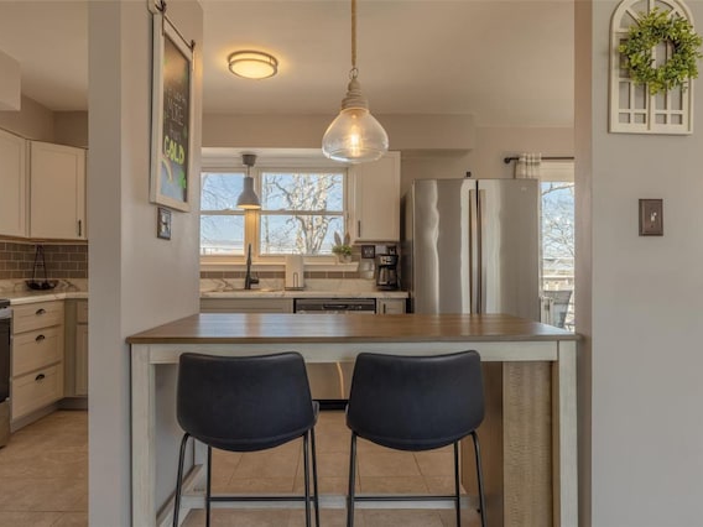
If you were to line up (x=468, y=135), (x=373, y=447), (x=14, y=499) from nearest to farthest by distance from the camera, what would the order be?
(x=14, y=499) → (x=373, y=447) → (x=468, y=135)

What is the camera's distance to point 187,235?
2141mm

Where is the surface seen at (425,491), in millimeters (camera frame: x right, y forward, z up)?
(384, 2127, -1192)

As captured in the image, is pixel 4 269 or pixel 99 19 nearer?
pixel 99 19

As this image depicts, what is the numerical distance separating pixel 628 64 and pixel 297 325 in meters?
1.60

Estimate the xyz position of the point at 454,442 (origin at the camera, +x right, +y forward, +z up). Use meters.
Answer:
(0.36, 1.41, -0.62)

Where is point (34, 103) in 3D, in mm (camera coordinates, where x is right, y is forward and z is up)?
(-2749, 3532, 1387)

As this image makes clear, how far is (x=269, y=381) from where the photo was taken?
132 centimetres

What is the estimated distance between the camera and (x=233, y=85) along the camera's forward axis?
10.6ft

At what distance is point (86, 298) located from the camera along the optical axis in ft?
10.9

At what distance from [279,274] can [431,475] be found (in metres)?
2.46

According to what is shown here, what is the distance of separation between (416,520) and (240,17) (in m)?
2.81

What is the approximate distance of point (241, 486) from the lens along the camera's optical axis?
7.20 feet

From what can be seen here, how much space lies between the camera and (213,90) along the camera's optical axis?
10.9 ft

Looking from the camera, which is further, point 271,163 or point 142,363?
point 271,163

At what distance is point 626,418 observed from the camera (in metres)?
1.49

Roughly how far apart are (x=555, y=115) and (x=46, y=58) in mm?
4212

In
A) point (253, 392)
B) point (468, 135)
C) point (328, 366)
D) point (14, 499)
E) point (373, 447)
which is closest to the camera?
point (253, 392)

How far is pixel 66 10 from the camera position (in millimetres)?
2284

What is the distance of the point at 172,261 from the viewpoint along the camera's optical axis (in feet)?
6.38

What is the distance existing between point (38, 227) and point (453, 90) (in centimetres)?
362

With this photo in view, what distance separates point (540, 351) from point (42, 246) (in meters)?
4.31

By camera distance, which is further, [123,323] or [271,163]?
[271,163]
